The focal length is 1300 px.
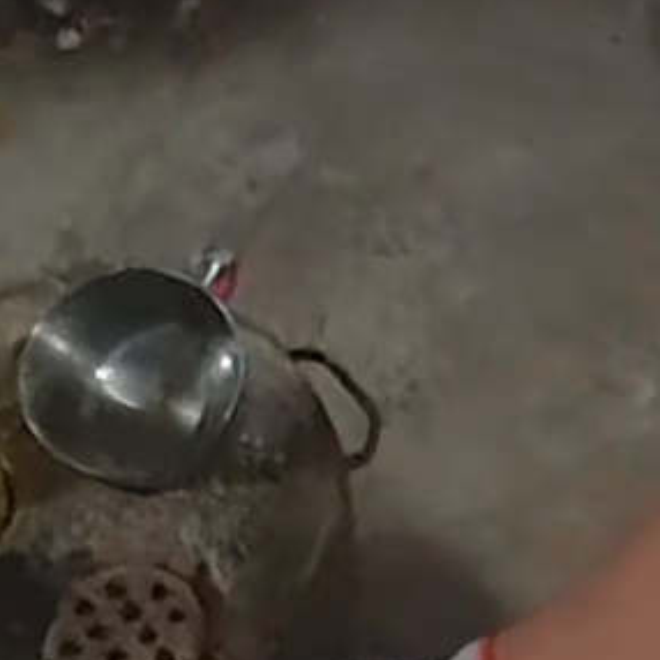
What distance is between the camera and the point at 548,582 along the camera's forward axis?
158.7cm

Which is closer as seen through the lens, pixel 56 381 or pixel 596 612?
pixel 596 612

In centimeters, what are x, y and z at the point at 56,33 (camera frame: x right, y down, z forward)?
(-45.6, -49.7, 219.0)

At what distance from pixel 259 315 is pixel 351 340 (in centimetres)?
12.8

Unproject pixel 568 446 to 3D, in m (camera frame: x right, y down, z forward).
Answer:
(0.295, 0.144, 1.605)

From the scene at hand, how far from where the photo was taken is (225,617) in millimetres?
829

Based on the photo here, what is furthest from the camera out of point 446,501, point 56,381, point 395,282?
point 395,282

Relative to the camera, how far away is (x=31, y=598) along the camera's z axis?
834mm

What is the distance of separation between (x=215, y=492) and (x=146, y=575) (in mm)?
69

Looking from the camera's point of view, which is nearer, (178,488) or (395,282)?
(178,488)

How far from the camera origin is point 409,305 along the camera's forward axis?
170.8cm

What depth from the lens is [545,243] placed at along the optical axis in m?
1.789

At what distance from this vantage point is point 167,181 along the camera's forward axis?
183.0 centimetres

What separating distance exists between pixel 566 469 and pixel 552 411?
74mm

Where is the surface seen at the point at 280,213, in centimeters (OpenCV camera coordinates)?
(-6.4, -15.2, 169.6)

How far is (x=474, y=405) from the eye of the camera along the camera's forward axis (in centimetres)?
160.2

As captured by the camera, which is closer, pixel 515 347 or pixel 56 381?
pixel 56 381

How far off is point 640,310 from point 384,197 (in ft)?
1.251

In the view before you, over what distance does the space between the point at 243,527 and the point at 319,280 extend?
32.90 inches

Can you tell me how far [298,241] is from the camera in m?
1.696

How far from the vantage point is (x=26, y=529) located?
2.840 feet

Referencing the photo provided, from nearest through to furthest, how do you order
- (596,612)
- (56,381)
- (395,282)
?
1. (596,612)
2. (56,381)
3. (395,282)

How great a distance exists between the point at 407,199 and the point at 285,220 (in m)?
0.197
